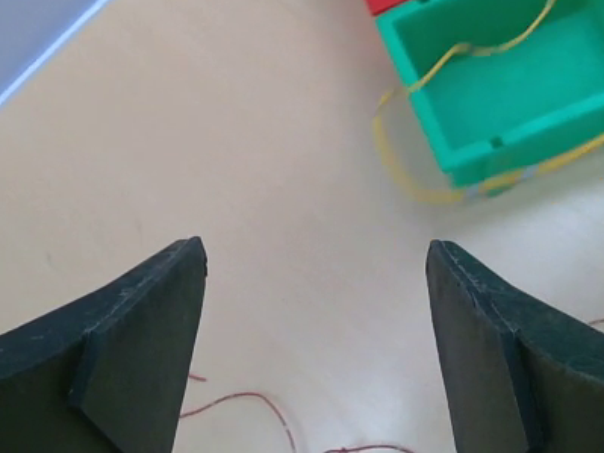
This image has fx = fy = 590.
true distance the point at 601,84 to the point at 524,412: 38.8 centimetres
farther from viewpoint the point at 463,50 vs the point at 20,344: The point at 463,50
the point at 203,61 to the point at 232,182 dist: 11.8 centimetres
depth difference (the point at 601,84 farther than the point at 524,412): 32.0 centimetres
the point at 203,61 distance from viewpoint: 50.1 centimetres
the point at 303,23 → the point at 20,344 length: 44.0 centimetres
